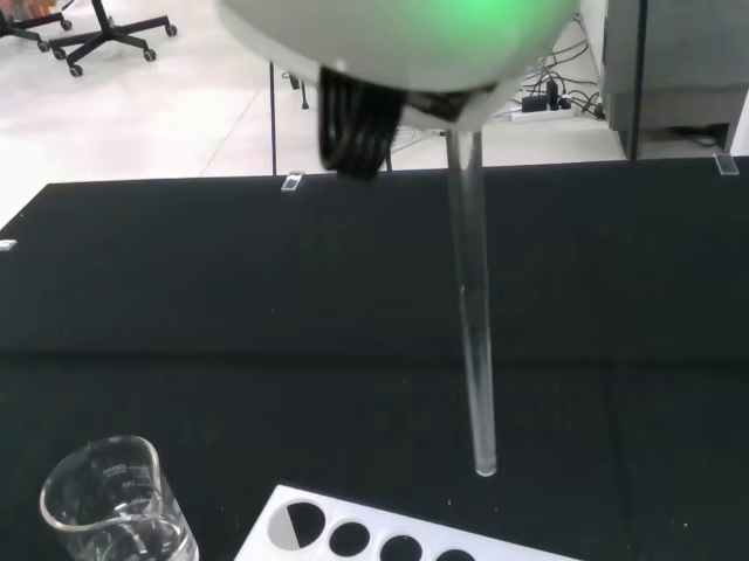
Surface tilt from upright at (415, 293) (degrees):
90 degrees
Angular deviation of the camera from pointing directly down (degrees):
53 degrees
